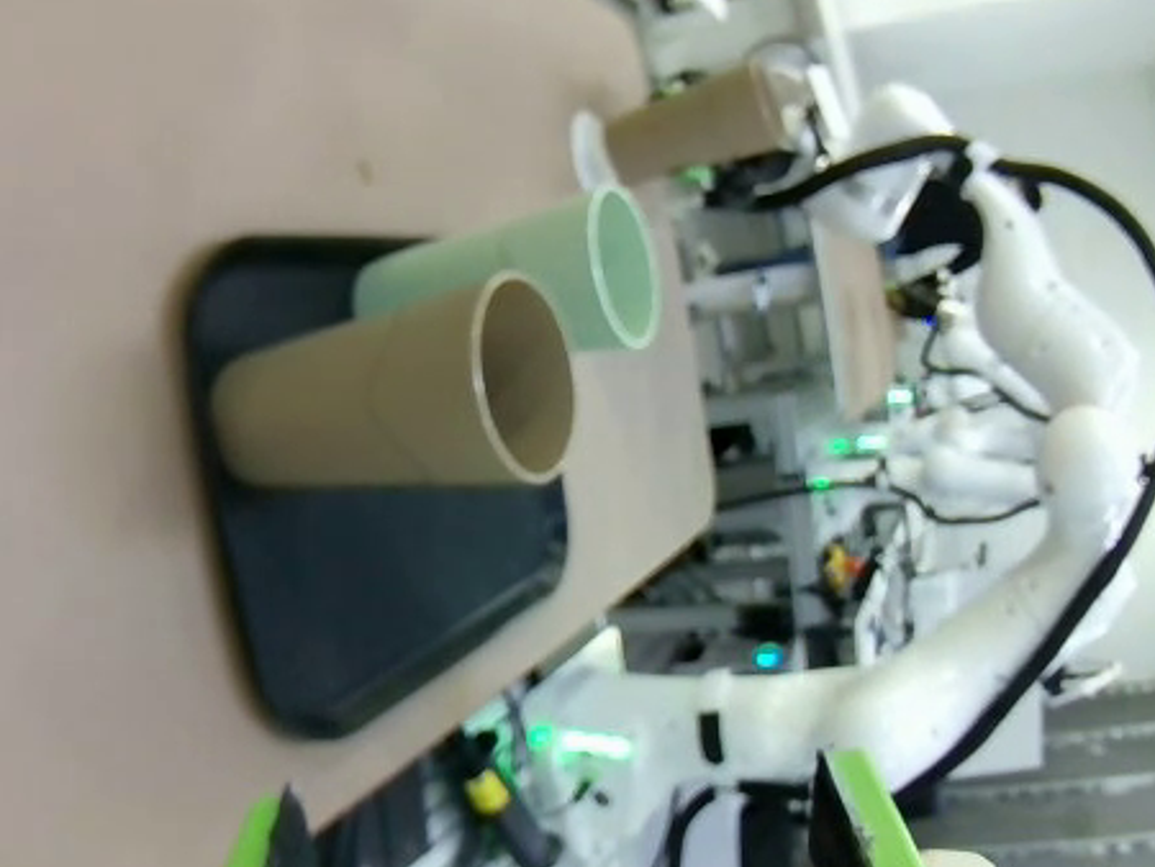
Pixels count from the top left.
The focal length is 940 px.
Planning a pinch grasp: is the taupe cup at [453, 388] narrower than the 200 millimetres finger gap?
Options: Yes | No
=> Yes
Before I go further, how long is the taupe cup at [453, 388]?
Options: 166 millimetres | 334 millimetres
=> 166 millimetres
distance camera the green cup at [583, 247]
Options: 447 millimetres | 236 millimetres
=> 447 millimetres
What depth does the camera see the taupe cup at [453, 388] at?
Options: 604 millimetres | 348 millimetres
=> 348 millimetres
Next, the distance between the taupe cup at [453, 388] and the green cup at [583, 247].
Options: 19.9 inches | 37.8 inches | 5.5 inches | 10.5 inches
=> 5.5 inches
